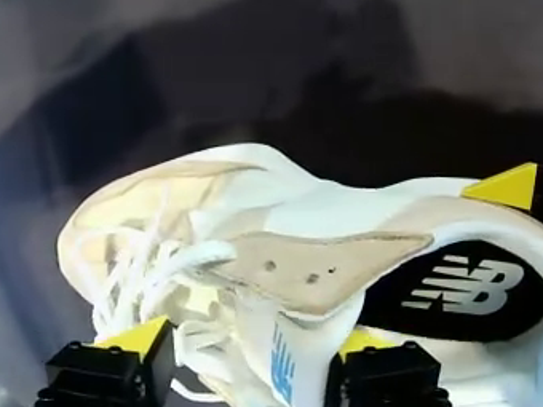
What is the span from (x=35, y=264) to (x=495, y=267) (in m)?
0.370

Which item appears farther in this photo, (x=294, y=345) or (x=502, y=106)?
(x=502, y=106)

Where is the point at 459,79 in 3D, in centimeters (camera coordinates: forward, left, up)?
(15.8, -10.6, 6.7)

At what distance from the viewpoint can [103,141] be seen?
225 mm

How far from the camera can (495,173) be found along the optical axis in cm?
16.1

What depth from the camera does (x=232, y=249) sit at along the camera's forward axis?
0.106m

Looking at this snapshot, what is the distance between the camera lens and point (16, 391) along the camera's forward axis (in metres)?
0.365

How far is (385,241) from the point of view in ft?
0.312

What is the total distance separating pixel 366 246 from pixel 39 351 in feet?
1.334

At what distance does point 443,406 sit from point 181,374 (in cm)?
22.8

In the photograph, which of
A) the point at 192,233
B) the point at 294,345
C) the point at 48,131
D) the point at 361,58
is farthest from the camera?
the point at 48,131

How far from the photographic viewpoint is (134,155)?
0.718 feet

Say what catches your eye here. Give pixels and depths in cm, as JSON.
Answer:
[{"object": "beige tongue", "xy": [304, 264], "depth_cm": 9.6}, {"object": "dark insole", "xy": [455, 288], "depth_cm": 14.1}]

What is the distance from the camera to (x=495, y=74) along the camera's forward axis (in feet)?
0.495

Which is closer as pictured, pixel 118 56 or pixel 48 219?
pixel 118 56

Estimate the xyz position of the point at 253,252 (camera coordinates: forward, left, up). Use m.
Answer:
(0.105, 0.006, -0.015)

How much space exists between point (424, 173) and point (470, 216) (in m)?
0.078

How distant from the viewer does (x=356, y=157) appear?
18.2 cm
